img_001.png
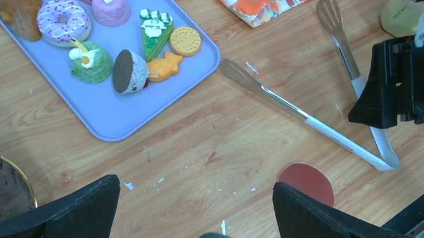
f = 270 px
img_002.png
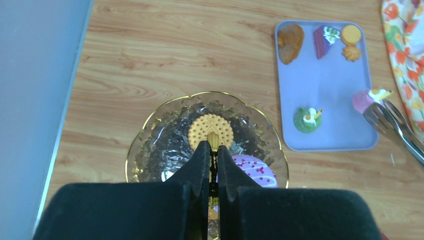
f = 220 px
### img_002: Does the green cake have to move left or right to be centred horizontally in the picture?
left

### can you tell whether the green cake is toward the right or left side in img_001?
left

